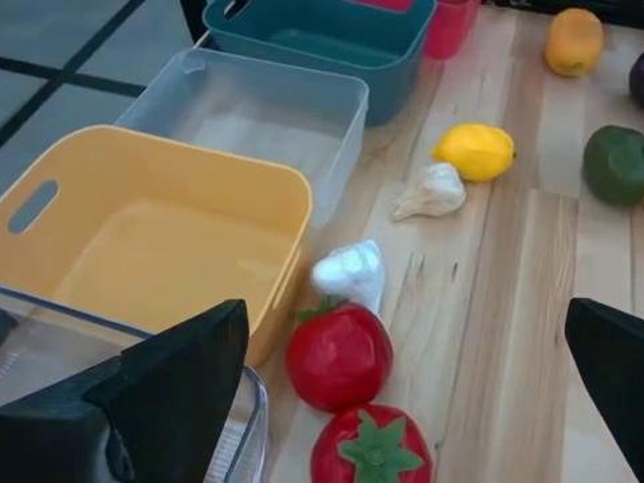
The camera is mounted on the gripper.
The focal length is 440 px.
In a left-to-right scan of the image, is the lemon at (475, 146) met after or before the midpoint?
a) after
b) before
a
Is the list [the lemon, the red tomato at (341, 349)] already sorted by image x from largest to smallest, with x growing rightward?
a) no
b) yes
b
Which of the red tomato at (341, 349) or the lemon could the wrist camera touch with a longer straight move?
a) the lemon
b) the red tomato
a
